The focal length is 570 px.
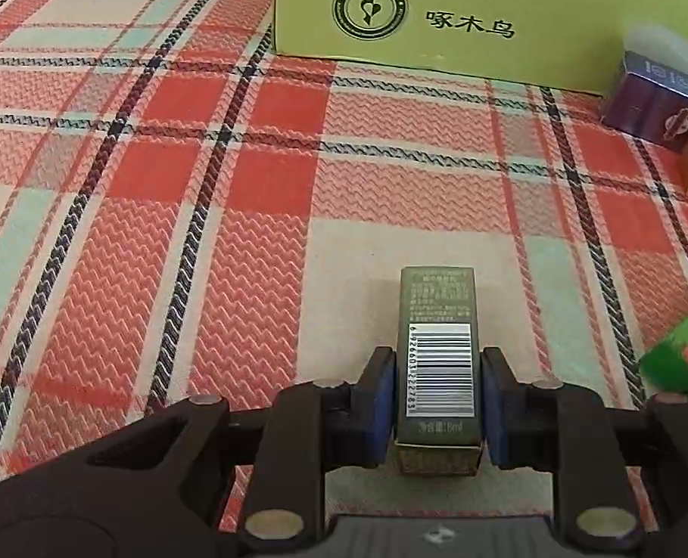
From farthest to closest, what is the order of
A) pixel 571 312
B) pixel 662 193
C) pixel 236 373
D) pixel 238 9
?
pixel 238 9, pixel 662 193, pixel 571 312, pixel 236 373

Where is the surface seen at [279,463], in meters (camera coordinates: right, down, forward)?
(-0.010, 0.027, 0.079)

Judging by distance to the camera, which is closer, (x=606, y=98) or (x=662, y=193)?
(x=662, y=193)

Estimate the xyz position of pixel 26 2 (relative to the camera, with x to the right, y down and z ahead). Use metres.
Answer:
(-0.223, -0.174, 0.302)

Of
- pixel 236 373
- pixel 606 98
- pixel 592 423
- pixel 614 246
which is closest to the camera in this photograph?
pixel 592 423

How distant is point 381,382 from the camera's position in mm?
119

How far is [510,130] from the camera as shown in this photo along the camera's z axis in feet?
0.820

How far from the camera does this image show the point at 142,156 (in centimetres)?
22.0

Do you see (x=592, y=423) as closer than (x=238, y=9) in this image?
Yes

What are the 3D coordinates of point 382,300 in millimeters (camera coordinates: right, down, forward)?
(13, 7, 187)

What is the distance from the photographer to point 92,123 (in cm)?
23.0

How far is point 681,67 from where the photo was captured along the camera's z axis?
237 mm

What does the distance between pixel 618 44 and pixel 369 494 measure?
25.1cm

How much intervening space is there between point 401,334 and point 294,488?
78mm

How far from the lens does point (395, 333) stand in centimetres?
18.0

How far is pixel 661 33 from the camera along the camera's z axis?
0.227m

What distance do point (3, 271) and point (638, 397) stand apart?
22.6cm

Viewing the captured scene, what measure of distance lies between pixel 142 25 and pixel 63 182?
0.420ft

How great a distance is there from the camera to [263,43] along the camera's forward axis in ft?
0.918

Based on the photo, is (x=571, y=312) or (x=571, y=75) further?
(x=571, y=75)

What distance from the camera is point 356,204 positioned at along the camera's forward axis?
0.214 meters

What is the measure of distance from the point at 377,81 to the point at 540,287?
5.31 inches

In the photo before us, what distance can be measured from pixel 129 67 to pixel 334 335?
7.08 inches
